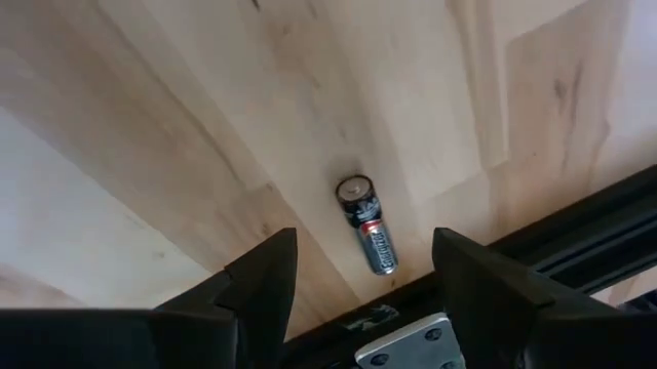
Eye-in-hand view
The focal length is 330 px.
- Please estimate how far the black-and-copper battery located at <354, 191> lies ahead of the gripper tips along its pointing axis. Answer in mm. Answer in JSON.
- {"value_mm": 12}
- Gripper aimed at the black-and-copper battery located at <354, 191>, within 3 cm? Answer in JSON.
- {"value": true}
